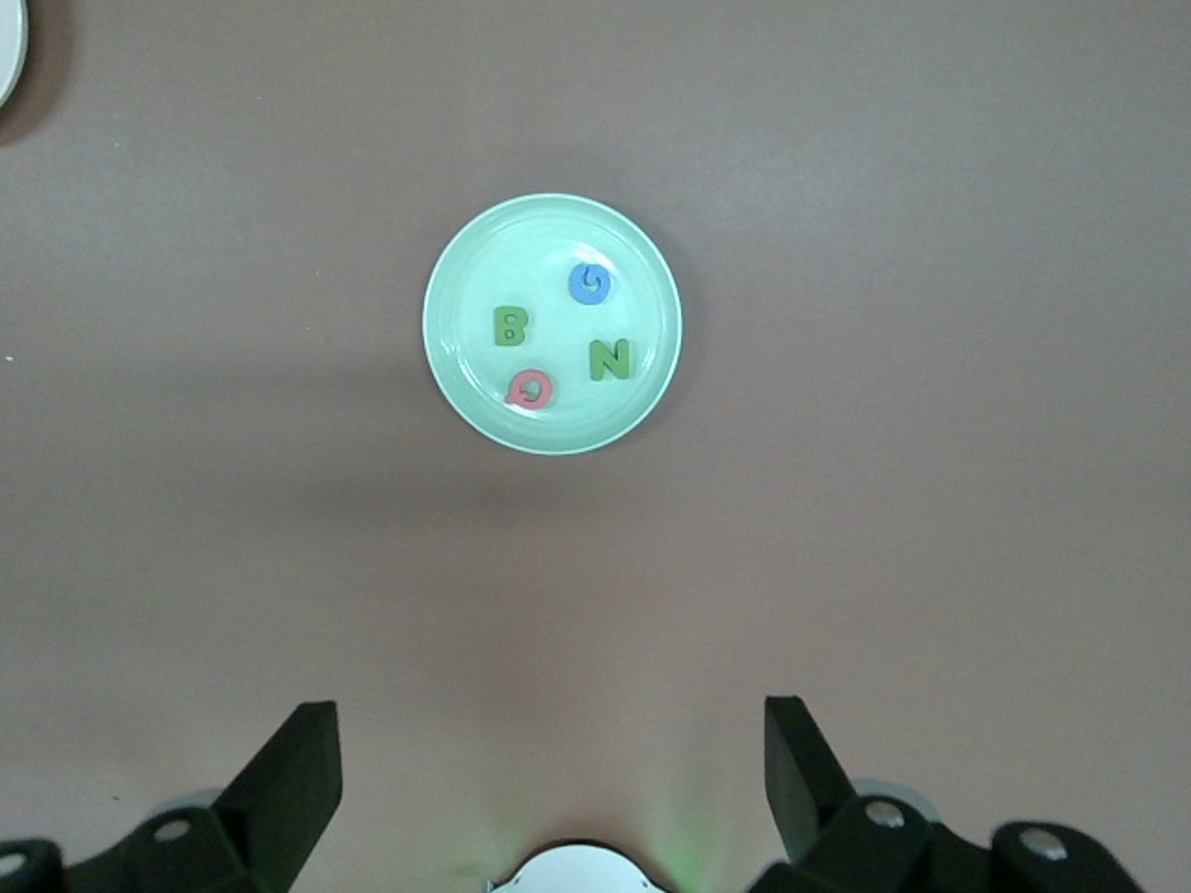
What distance separates the pale green round plastic plate from the camera (metres)?
about 0.573 metres

the pale green round plastic plate, width
Use metres.
about 0.197 metres

